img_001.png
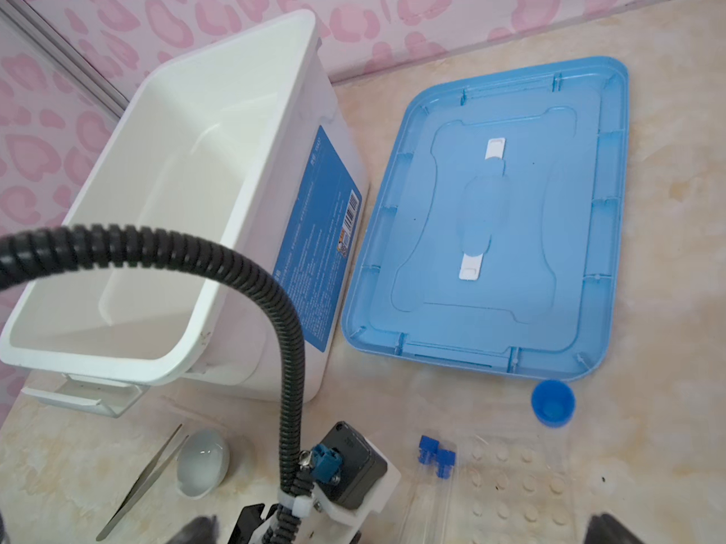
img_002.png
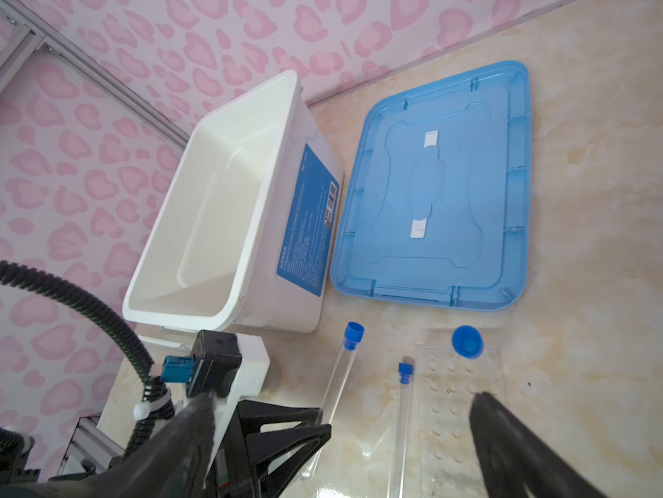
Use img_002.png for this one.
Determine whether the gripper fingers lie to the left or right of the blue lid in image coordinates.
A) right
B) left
B)
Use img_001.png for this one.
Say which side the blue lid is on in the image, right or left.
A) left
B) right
B)
